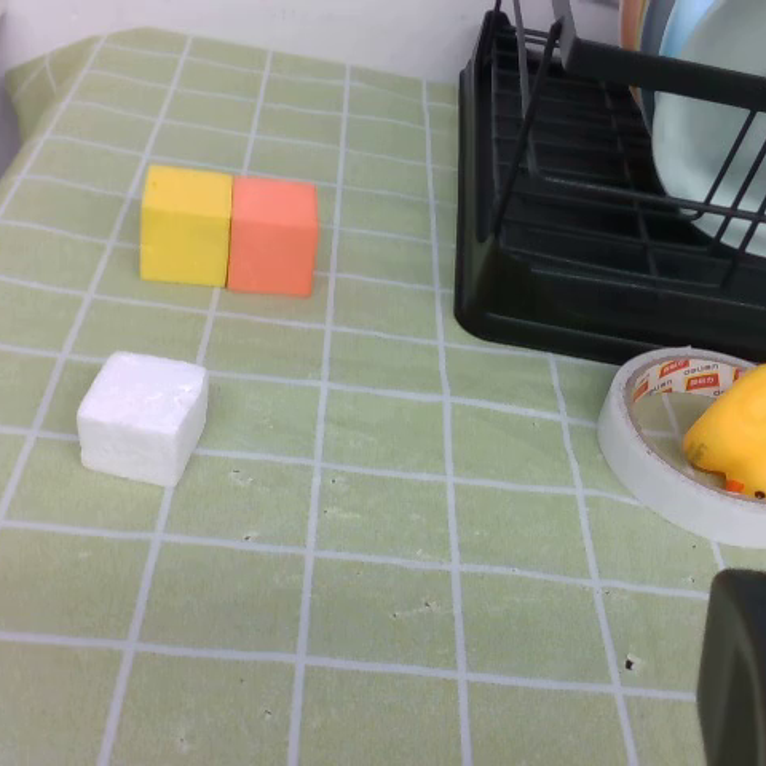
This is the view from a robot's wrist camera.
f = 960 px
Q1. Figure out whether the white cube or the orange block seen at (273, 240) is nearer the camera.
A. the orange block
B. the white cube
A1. B

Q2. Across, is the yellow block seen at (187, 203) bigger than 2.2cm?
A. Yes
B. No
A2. A

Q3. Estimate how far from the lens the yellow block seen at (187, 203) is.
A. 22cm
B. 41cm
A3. B

